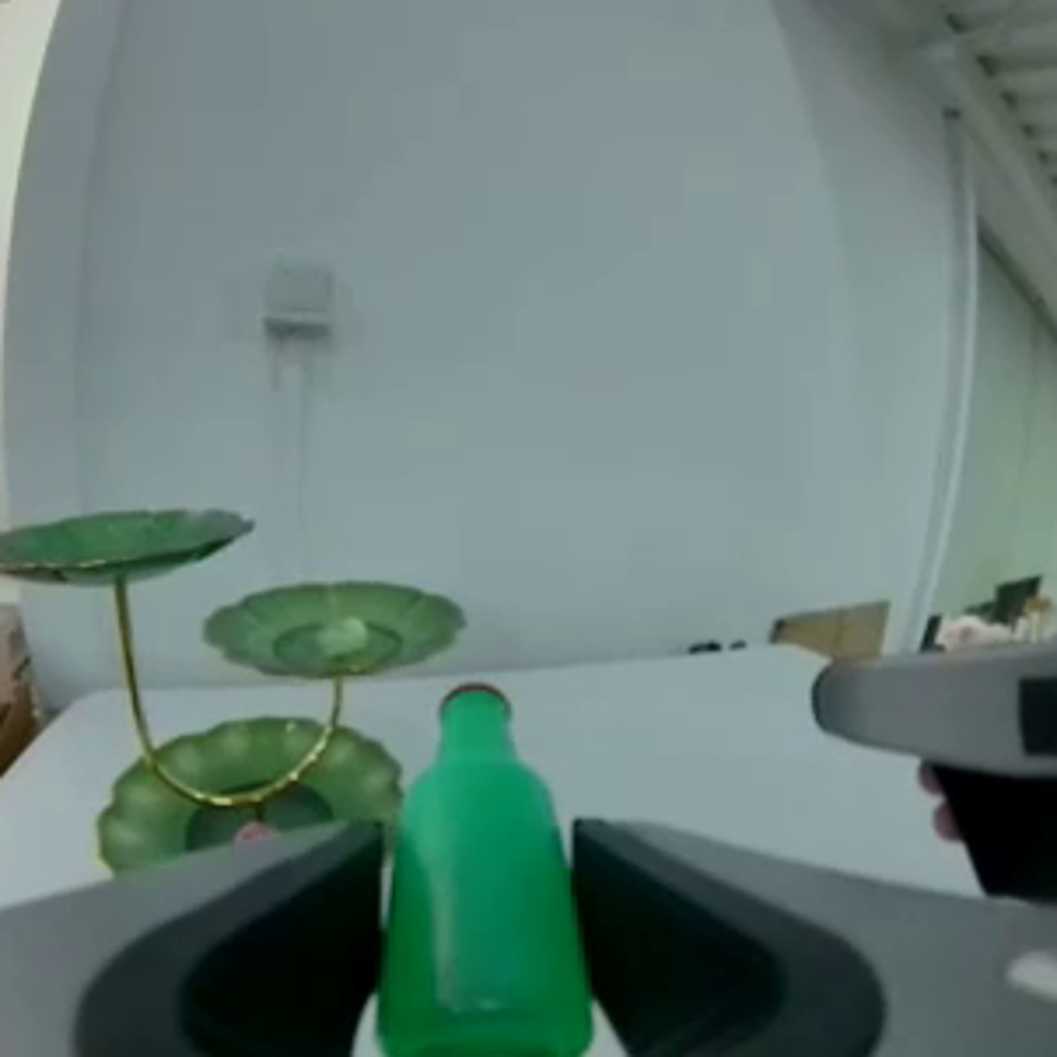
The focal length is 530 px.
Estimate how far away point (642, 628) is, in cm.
96.9
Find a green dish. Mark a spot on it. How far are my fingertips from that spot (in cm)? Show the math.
Where the fingertips would meet: pixel (497, 807), depth ≈ 11.0 cm
Green dish: pixel (425, 621), depth ≈ 44.0 cm
Forward = object depth - fingertip depth = 44.0 - 11.0 = 33.0 cm
Right of the fingertips ≈ -3.8 cm
Down from the fingertips ≈ -0.6 cm
Total distance = √(forward² + right² + down²) = √(33.0² + (-3.8)² + (-0.6)²) = 33.2 cm
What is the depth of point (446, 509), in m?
0.768
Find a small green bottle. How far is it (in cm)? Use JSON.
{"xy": [484, 988], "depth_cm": 8.1}
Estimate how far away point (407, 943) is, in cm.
9.2
